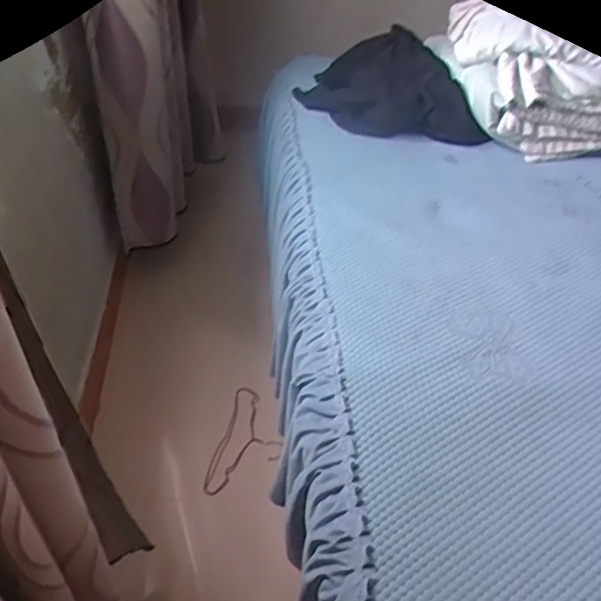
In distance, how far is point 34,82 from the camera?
1.091m

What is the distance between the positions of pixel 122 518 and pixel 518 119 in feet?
3.189

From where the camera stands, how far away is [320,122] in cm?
124.6

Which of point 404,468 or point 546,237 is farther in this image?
point 546,237

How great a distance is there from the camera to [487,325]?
34.14 inches

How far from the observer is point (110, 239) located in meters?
1.510

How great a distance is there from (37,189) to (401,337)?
0.699 metres

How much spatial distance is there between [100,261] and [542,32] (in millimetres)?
1066

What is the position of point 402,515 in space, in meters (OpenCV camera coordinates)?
(0.112, 0.236, 0.676)

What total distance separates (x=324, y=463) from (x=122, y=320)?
98.5cm

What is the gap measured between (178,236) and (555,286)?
1.049m

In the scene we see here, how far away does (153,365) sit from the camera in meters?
1.581

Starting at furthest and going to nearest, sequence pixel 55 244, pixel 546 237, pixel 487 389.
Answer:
pixel 55 244 → pixel 546 237 → pixel 487 389

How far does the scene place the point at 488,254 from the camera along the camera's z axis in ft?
3.252

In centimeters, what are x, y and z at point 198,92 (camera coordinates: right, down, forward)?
(-28.8, -58.5, 173.7)

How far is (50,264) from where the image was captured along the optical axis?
1142mm

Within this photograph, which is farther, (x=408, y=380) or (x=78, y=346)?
(x=78, y=346)

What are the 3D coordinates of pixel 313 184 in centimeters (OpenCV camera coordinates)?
(2.3, -20.8, 110.4)

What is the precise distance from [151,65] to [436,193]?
26.29 inches

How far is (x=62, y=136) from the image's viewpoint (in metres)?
1.196

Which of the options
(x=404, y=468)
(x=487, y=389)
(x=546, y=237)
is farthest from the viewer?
(x=546, y=237)

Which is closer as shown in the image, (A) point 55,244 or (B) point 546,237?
(B) point 546,237

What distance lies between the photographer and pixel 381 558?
2.130ft
